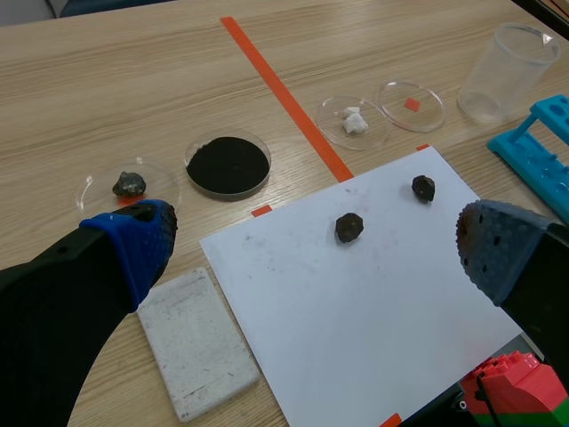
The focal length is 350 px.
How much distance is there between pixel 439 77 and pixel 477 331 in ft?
1.192

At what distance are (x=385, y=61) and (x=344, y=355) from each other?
0.416m

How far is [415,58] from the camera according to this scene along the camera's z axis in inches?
20.42

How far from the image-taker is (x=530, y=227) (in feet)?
0.260

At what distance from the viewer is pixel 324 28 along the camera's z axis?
0.528m

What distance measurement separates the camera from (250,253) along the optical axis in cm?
32.1

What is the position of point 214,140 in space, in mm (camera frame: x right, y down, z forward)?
(-80, -87, 383)

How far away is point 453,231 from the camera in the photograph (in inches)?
14.21

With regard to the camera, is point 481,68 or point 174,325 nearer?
point 174,325

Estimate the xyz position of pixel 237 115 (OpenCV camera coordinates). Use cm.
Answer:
(-5.9, -12.3, 41.1)

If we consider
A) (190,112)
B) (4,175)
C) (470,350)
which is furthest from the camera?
(190,112)

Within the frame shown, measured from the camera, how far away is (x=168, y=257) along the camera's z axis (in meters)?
0.108

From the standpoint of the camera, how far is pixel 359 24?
21.55 inches

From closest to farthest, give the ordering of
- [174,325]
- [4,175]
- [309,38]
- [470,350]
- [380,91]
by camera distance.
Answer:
[174,325] < [470,350] < [4,175] < [380,91] < [309,38]

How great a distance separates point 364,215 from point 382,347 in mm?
130

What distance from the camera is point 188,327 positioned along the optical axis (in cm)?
26.8

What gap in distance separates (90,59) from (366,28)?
1.306 feet

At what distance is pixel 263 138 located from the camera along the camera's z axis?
0.397 meters

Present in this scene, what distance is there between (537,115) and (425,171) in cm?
12.7

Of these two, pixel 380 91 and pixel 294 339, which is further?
pixel 380 91

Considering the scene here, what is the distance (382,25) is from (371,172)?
12.26 inches

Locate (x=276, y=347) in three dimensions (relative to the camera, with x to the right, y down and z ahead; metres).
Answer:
(-0.009, 0.102, 0.280)

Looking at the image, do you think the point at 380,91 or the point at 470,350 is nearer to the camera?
the point at 470,350
